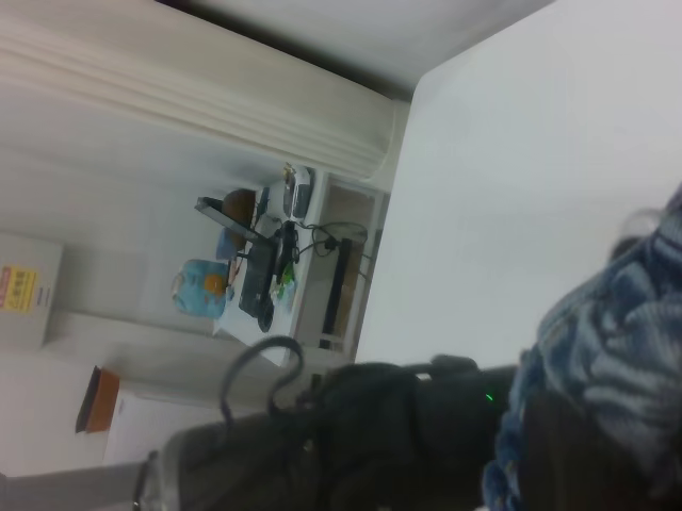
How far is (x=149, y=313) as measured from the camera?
3.119 m

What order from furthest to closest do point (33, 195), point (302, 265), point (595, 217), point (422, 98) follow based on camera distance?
point (33, 195) > point (302, 265) > point (422, 98) > point (595, 217)

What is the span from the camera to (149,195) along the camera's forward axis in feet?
9.844

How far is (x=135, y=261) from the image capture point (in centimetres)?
306.5

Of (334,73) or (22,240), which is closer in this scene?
(334,73)

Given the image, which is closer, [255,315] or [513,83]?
[513,83]

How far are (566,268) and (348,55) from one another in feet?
1.878

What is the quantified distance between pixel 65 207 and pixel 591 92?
276.9 cm

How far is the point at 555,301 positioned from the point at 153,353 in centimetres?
282.9

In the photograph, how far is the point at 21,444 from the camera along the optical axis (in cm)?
302.2

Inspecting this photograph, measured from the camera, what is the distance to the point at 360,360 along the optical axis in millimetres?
918

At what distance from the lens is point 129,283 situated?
3.078 m

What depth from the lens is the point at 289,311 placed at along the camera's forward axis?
5.897ft

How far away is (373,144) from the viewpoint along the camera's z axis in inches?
40.89

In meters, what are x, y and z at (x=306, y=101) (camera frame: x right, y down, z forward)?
(-0.043, -0.238, 0.958)

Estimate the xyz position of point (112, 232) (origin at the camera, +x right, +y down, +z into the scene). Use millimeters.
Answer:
(-1031, -138, 3009)

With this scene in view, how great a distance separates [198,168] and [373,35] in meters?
1.622

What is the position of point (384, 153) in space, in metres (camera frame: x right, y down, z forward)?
(0.079, -0.178, 1.060)

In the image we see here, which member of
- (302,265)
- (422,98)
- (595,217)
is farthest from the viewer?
(302,265)

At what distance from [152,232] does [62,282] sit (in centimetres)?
46.5

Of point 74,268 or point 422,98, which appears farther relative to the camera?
point 74,268

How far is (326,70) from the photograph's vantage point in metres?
0.980

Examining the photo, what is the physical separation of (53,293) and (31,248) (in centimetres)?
22.5
